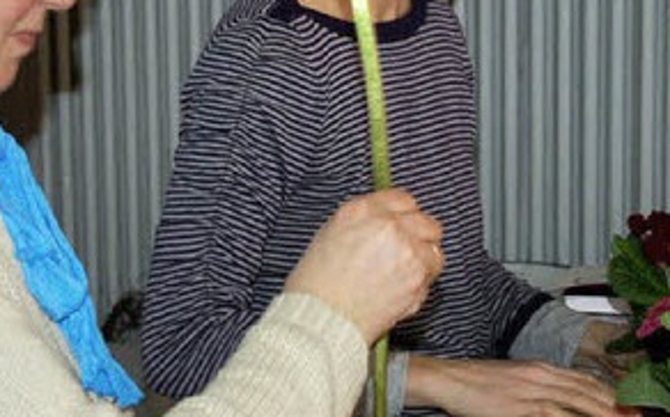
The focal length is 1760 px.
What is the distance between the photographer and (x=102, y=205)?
3.99 metres

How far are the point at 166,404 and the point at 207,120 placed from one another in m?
1.97

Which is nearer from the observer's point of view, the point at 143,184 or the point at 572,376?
the point at 572,376

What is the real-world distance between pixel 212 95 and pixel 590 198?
1999 millimetres

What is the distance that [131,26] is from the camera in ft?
12.6

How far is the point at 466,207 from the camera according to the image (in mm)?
2055

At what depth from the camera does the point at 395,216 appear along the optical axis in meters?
1.23

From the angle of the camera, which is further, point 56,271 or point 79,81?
point 79,81

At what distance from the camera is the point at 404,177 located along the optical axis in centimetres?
199

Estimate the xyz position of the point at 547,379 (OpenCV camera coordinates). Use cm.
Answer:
(21, 17, 177)

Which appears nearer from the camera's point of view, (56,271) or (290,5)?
(56,271)

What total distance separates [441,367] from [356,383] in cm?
66

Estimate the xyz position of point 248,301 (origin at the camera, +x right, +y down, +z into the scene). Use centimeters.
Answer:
(-8, 9, 175)

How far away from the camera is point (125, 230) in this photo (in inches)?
157

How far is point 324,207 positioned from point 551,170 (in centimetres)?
191

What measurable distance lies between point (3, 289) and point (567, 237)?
2.68 meters

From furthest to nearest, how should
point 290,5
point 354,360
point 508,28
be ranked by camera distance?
point 508,28 > point 290,5 > point 354,360

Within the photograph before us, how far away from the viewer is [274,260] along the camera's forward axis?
1.84 metres

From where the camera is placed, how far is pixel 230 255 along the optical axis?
5.67 ft

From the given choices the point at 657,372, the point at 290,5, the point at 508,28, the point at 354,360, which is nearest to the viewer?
the point at 354,360

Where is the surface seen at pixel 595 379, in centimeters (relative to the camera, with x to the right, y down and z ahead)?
(27, 18, 185)

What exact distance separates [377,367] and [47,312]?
247mm

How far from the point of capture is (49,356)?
1051 mm
